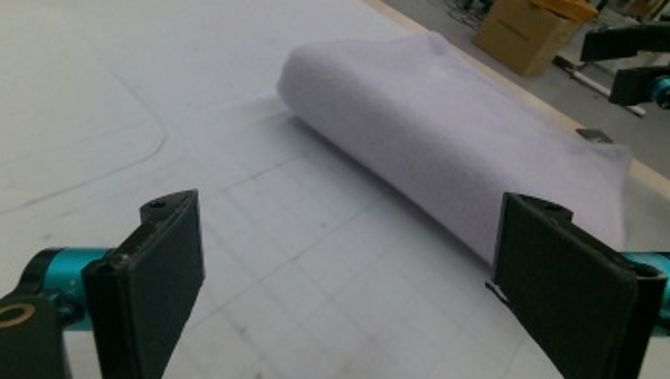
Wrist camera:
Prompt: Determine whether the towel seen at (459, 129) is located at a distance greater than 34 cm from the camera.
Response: no

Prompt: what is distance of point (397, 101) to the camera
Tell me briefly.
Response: About 22.4 cm from the camera.

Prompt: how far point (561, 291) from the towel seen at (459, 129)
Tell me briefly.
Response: Somewhere around 15.8 cm.

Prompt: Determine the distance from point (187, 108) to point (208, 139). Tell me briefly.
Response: 2.8 cm

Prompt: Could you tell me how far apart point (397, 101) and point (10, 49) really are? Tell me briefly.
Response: roughly 21.1 cm

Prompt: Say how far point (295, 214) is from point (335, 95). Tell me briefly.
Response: My estimate is 7.0 cm.

